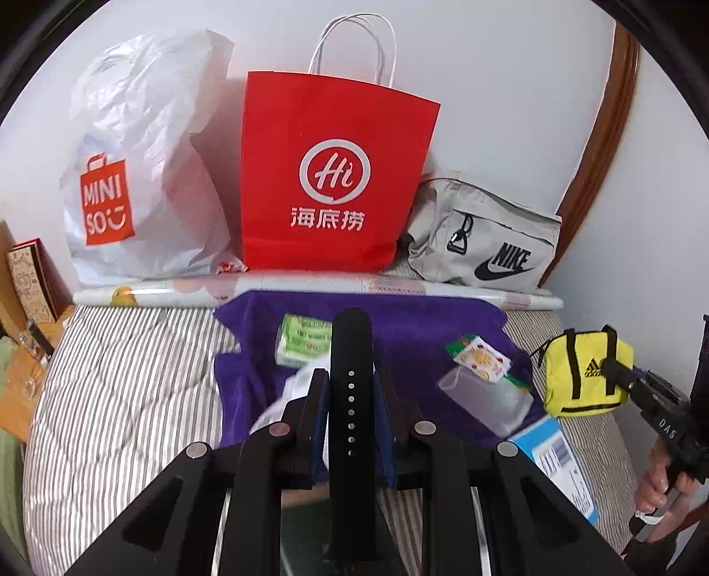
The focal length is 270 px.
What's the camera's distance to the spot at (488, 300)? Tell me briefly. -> In this image, the depth of the spot at (488, 300) is roughly 15.6 in.
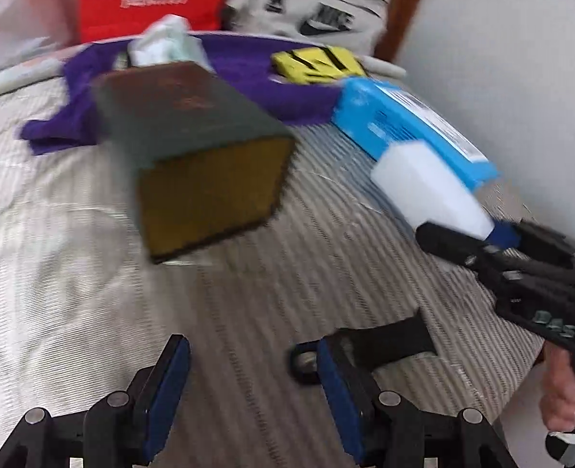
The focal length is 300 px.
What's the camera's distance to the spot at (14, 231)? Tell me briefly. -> In this image, the depth of the spot at (14, 231) is roughly 4.8 in.
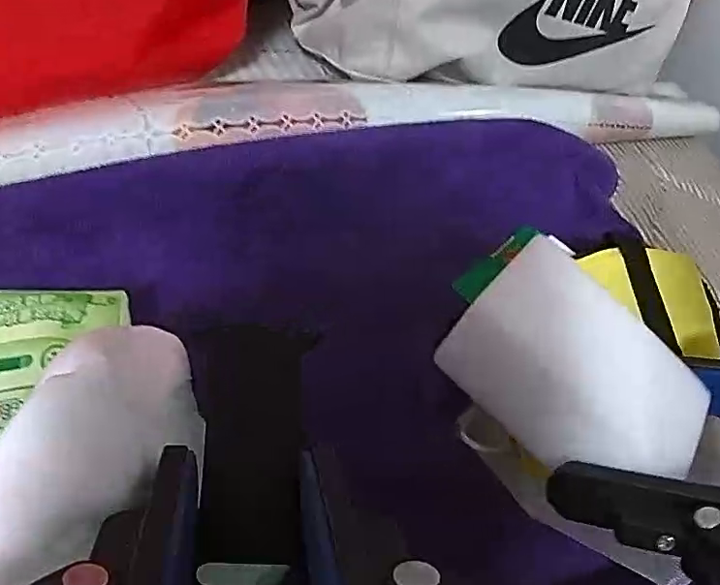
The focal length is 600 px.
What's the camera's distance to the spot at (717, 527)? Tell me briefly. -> In this image, the depth of the spot at (717, 527) is roughly 4.5 in.
